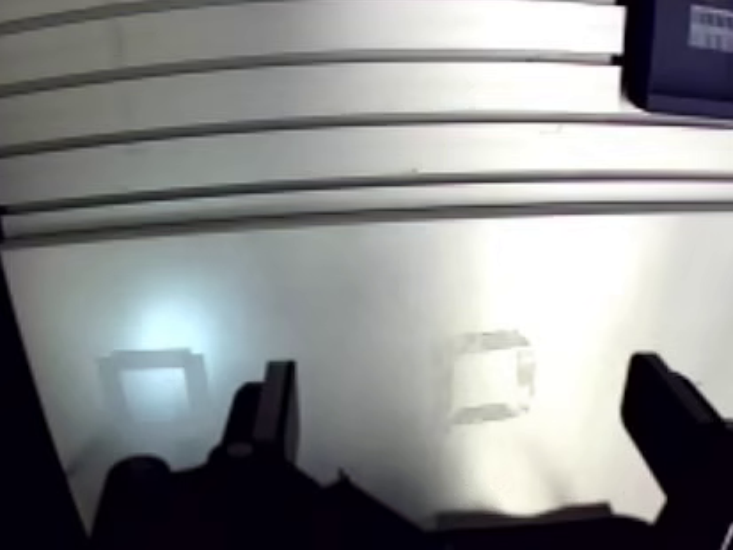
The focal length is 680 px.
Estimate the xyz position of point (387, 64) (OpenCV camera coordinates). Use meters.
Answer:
(0.017, -0.158, 0.496)

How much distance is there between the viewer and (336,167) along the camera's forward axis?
52.6 centimetres

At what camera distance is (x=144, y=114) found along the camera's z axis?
19.36 inches

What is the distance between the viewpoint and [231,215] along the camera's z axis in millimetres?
535

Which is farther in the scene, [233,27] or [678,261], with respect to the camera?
[678,261]

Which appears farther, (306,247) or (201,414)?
(201,414)

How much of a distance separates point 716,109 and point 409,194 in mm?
272

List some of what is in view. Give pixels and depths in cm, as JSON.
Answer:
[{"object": "dark blue tray", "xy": [701, 84], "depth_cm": 51.6}, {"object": "pale label", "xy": [716, 27], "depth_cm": 49.5}, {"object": "slotted aluminium desk", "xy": [359, 238], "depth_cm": 54.3}]

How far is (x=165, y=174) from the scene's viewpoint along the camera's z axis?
1.685 feet

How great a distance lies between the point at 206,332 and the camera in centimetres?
56.4

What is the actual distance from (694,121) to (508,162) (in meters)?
0.18

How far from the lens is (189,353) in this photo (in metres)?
0.57

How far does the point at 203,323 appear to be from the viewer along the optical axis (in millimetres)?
561

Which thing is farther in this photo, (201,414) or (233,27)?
(201,414)

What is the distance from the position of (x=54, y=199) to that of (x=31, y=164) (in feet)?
0.12

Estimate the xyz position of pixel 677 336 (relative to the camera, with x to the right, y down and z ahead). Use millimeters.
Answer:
(305, 58, 619)

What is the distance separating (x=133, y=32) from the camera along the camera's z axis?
18.29 inches

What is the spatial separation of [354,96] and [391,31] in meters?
0.06
